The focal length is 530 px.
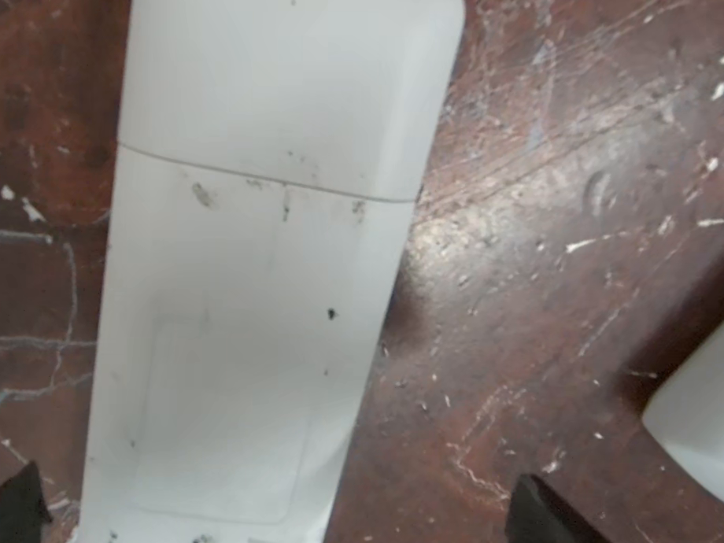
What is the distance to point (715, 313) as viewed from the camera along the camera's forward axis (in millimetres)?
142

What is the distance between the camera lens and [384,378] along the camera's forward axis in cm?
13.0

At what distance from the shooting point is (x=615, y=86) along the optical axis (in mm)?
112

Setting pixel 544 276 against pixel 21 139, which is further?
pixel 544 276

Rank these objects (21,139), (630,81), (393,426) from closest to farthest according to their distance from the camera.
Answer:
1. (21,139)
2. (630,81)
3. (393,426)

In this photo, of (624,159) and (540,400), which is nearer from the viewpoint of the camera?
(624,159)

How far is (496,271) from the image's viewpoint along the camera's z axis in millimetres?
124

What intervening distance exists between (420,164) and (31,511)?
0.287 feet

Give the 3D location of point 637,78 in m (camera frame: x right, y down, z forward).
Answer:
(0.053, -0.037, 0.112)

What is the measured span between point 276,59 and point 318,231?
0.092 ft

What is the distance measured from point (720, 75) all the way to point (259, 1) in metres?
0.095

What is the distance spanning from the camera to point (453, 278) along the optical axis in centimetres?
12.3

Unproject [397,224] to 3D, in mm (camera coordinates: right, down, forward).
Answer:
(5, -8, 95)

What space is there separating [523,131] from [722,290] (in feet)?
0.209

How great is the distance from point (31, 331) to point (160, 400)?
3.6 cm

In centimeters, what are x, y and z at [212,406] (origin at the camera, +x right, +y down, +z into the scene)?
(-2.9, 2.4, 10.1)

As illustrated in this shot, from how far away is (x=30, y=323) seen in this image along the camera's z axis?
10.6cm

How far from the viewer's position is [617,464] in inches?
6.13

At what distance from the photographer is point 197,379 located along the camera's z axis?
0.322 ft

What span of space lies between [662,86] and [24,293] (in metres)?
0.137

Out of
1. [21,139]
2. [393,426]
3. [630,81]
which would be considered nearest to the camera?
[21,139]

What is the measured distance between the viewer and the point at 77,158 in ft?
0.309

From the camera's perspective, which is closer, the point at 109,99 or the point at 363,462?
the point at 109,99
